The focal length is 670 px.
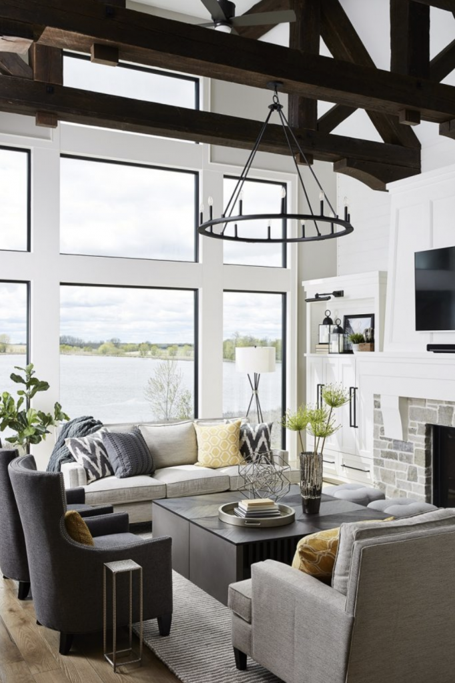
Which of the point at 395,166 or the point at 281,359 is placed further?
the point at 281,359

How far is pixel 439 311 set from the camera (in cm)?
564

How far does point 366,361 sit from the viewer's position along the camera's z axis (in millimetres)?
6465

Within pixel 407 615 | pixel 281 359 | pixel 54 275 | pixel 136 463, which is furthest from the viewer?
pixel 281 359

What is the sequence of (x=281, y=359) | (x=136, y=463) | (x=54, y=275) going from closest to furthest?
(x=136, y=463) < (x=54, y=275) < (x=281, y=359)

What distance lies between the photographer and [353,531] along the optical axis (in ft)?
8.48

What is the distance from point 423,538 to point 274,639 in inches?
32.5

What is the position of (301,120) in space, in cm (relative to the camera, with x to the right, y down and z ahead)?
(59, -177, 539)

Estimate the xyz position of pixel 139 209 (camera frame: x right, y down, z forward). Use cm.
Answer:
(-97, -145, 744)

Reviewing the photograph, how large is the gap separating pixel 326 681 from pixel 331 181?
6.81 metres

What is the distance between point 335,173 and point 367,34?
1844mm

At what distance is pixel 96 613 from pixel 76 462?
2478mm

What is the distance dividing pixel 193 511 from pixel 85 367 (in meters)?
3.06

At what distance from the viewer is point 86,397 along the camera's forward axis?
7.16m

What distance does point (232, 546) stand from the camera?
12.5 ft

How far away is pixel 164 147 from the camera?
745 cm

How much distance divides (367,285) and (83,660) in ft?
16.6

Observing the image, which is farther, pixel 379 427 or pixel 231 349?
pixel 231 349

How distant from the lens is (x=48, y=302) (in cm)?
685

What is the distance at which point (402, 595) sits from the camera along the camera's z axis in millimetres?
2574

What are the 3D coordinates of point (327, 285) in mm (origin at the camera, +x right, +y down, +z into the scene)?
(1175, -652, 7895)

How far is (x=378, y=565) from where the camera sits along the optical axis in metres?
2.50

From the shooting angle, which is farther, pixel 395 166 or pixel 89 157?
pixel 89 157
